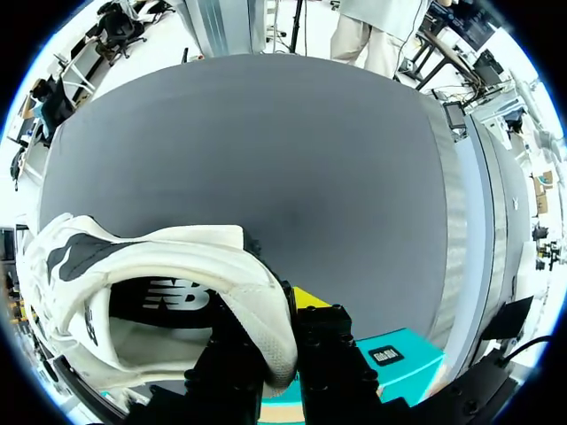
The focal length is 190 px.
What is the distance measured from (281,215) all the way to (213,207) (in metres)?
0.116

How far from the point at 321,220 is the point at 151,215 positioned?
31.2cm

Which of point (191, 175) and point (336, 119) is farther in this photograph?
point (336, 119)

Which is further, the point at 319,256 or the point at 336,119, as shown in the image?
the point at 336,119

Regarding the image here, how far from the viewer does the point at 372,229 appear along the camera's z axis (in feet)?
1.029

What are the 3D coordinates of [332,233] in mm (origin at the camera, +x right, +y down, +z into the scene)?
(86, 28, 309)

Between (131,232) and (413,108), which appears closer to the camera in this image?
(131,232)

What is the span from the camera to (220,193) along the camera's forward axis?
0.999ft

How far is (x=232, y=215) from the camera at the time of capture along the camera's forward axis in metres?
0.302

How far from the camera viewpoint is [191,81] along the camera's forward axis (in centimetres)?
32.2

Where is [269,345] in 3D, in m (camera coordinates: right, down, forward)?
(-0.005, 0.050, 0.060)

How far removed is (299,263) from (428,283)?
31.6cm

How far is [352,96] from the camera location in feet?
1.116

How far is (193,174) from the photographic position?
30.5 centimetres

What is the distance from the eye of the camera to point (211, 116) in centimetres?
31.6

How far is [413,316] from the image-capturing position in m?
0.303

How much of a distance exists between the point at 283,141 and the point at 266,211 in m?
0.131
